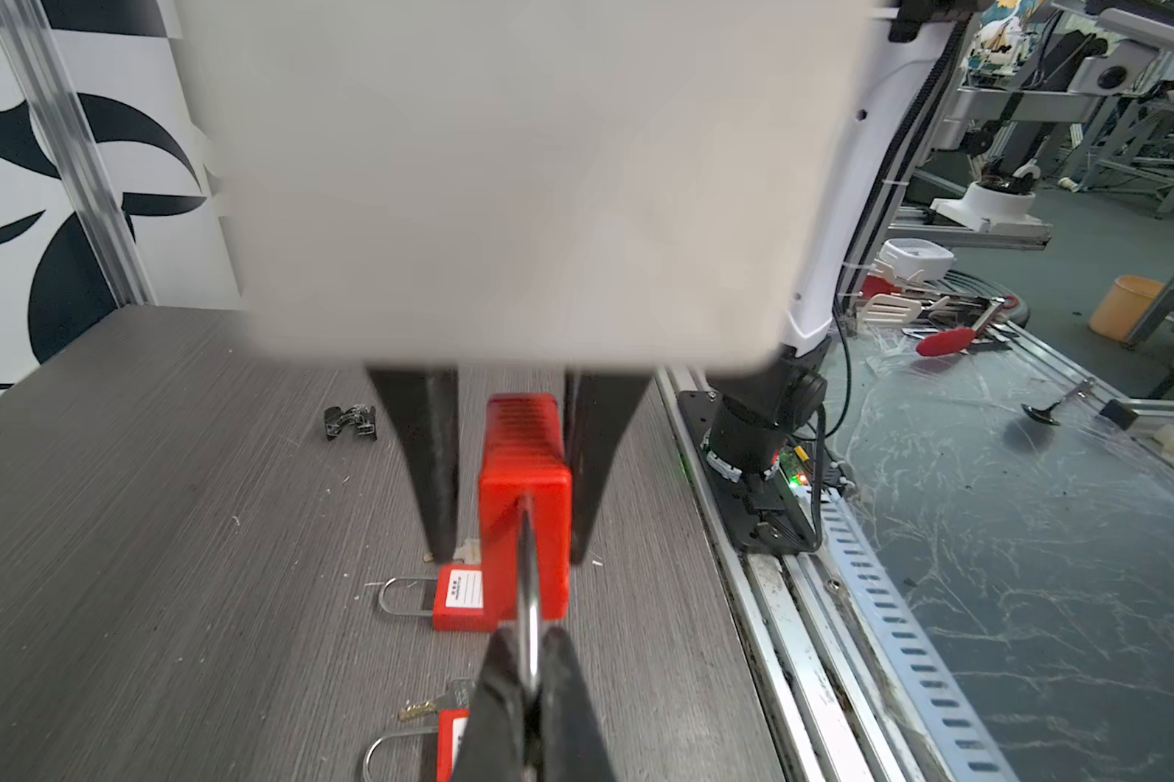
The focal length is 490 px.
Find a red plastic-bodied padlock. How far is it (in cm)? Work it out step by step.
Position in the image: (524, 458)
Edges: (478, 508), (570, 508)
Size in pixels = 570 - 478 = 92 px
True size ≈ 2.0 cm
Distance = focal length * true size / size in pixels = 490 * 2.0 / 92 = 10.7 cm
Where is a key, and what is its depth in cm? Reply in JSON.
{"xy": [456, 698], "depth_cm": 31.3}
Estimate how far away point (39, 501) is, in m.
0.416
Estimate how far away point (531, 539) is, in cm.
10.1
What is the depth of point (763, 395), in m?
0.415
